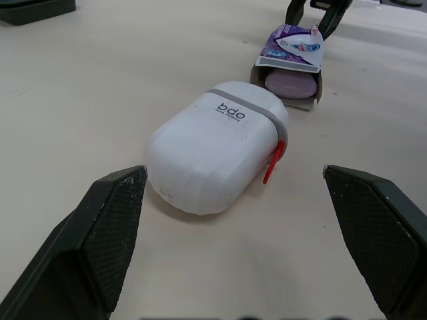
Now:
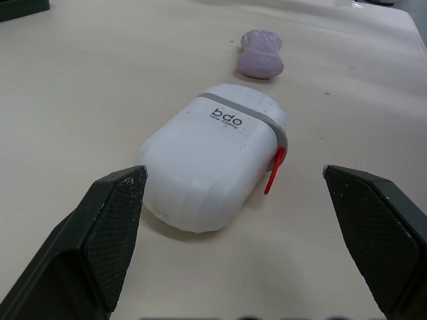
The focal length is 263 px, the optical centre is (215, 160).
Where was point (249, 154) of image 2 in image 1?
[249, 145]
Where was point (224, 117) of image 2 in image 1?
[228, 110]
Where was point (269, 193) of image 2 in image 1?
[268, 182]
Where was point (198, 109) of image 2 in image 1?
[205, 103]
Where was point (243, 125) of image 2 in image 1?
[246, 119]
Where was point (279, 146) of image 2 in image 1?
[280, 139]
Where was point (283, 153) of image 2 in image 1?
[283, 146]
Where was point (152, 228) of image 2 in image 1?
[159, 209]
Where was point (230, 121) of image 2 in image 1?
[234, 114]
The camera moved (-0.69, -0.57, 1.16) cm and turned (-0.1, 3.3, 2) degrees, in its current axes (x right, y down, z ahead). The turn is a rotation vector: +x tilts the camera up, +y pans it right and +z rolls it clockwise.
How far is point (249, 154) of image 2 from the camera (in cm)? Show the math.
Match in image 1: (249, 145)
Lens distortion: small
Without the rotation = (249, 145) rotated by (0.1, -3.3, -2) degrees = (233, 144)
Disparity in x = 233 − 249 = -16 px
Pixels from centre = 233 − 215 = 18 px
Depth = (focal length × move right − pixels from centre × move ahead) ÷ disparity = (263 × (-0.69) − 18 × 1.16) ÷ (-16) = (-181.47 − 20.88) ÷ (-16) = -202.35 ÷ (-16) = 12.6 cm
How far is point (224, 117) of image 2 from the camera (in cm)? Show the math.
Match in image 1: (228, 110)
Lens distortion: small
Without the rotation = (228, 110) rotated by (0.1, -3.3, -2) degrees = (211, 109)
Disparity in x = 211 − 224 = -13 px
Pixels from centre = 211 − 215 = -4 px
Depth = (focal length × move right − pixels from centre × move ahead) ÷ disparity = (263 × (-0.69) − (-4) × 1.16) ÷ (-13) = (-181.47 − (-4.64)) ÷ (-13) = -176.83 ÷ (-13) = 13.6 cm
